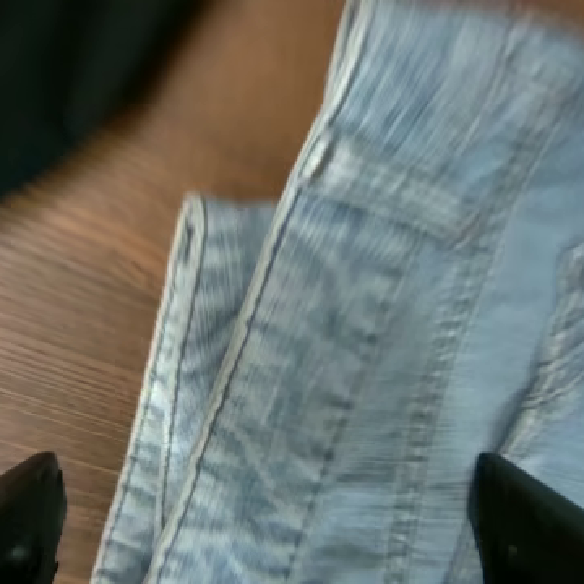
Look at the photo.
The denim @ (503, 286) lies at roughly 202mm from the camera.
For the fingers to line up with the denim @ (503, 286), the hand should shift 90mm right.
